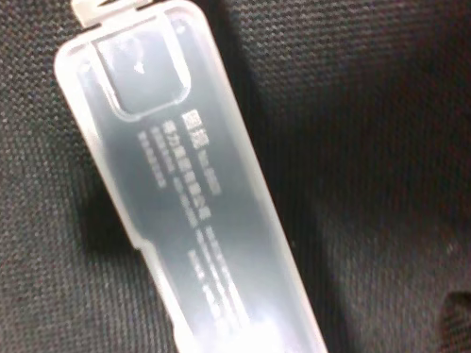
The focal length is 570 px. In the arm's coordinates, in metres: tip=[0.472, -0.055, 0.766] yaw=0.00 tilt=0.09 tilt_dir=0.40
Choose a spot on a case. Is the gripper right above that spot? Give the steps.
Case: at (193, 222)
Going straight down, the gripper lands at: (209, 305)
Offset right in the picture: about -0.003 m
Offset up in the picture: about 0.022 m
Picture right, in the arm's axes = (cos(yaw), sin(yaw)) = (cos(0.00), sin(0.00)) = (1.000, 0.000)
Picture up, in the arm's axes = (-sin(yaw), cos(yaw)) = (0.000, 1.000)
Move = offset right * picture right + offset up * picture up = -0.003 * (1.000, 0.000) + 0.022 * (0.000, 1.000) = (-0.003, 0.022) m
New position = tip + move = (0.472, -0.055) + (-0.003, 0.022) = (0.469, -0.033) m
Distance to move = sqrt((-0.003)^2 + 0.022^2) = 0.022 m
Lined up (within 0.02 m)? 0.022 >= 0.02, so no
